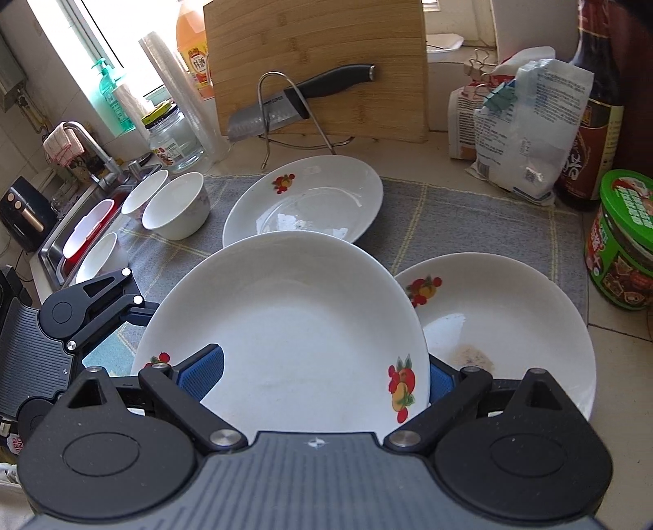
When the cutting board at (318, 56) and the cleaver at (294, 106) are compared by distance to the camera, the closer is the cutting board.
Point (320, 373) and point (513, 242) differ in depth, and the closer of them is point (320, 373).
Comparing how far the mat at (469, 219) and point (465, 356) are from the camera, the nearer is point (465, 356).
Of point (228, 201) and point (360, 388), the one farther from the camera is point (228, 201).
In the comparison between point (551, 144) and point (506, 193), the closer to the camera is point (551, 144).
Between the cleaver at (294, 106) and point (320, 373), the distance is 12.7 inches.
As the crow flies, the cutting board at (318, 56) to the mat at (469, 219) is 9.9 inches.
